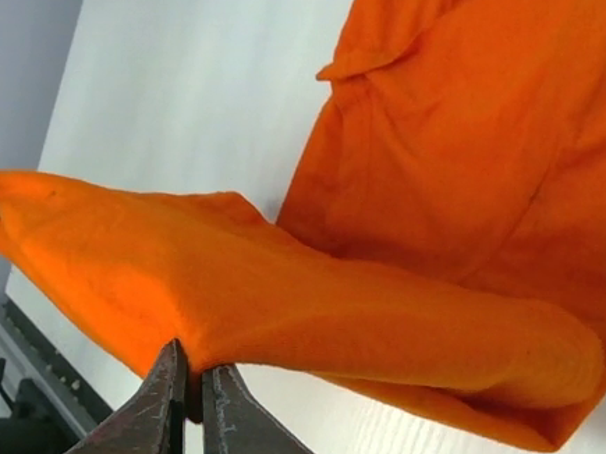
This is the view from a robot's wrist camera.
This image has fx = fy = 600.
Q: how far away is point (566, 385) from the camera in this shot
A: It's 217 mm away.
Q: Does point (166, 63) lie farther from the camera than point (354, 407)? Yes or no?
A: yes
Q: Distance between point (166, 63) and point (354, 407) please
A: The distance is about 357 mm.
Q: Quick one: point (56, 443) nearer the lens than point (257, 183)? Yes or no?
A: no
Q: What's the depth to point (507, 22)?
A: About 313 mm.
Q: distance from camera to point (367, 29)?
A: I'd estimate 370 mm.
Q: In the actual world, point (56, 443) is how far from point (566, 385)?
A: About 461 mm apart.
